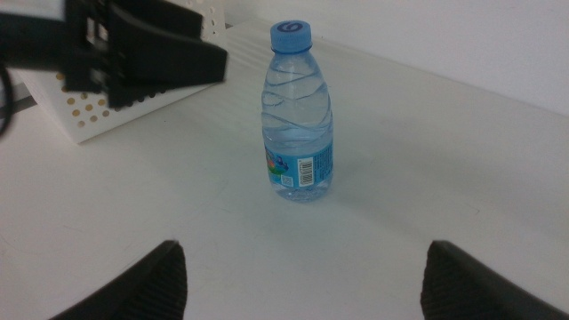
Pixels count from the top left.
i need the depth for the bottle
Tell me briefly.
31.5 cm.

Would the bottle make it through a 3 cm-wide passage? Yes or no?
No

